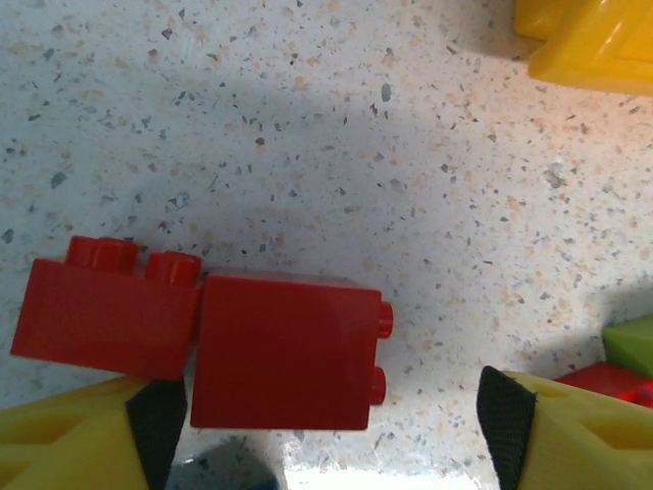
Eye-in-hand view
Question: Guess how far the spot at (480, 181) is from the lens. Use inches.
Answer: 5.0

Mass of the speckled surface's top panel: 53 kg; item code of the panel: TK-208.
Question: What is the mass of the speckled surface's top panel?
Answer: The top panel's mass is given as 53 kg.

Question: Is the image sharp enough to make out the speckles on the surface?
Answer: Yes, the speckles are clear enough to see.

Question: Estimate the distance from the camera to the red lego at (284, 352). Use inches.
Answer: 3.3

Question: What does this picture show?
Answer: Red toy building bricks lie on a pale speckled surface between yellow gripper fingers with dark pads, with parts of other colourful pieces at the edges.

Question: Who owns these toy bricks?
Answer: Can't tell from the photo.

